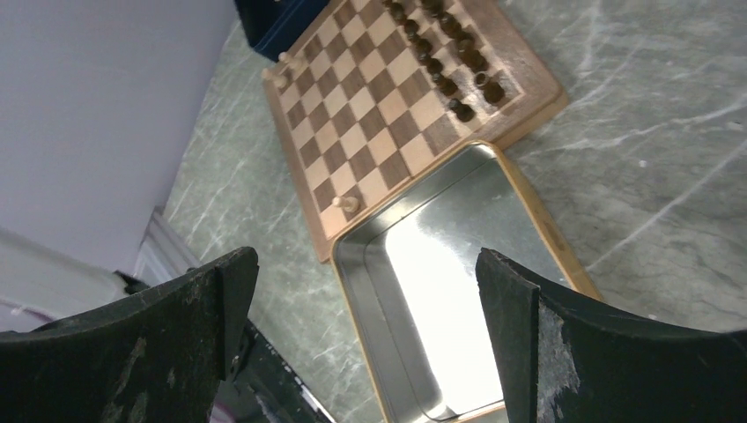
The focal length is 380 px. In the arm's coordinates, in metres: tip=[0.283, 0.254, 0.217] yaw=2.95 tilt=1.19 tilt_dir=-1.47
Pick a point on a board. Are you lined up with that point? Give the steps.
Board: at (366, 125)
Going straight down, the gripper lands at: (522, 277)
Offset right in the image ≈ -0.140 m
Offset up in the image ≈ 0.161 m
Image right, in the arm's axes = (cos(yaw), sin(yaw)) = (cos(2.95), sin(2.95)) = (-0.982, 0.190)
Image up, in the arm's axes = (-sin(yaw), cos(yaw)) = (-0.190, -0.982)
Move = offset right * image right + offset up * image up = -0.140 * (-0.982, 0.190) + 0.161 * (-0.190, -0.982) = (0.107, -0.185) m
Goal = tip + move = (0.283, 0.254) + (0.107, -0.185) = (0.390, 0.069) m
Distance to move = sqrt(0.107^2 + (-0.185)^2) = 0.214 m
Lined up (within 0.02 m)? 0.214 >= 0.02, so no
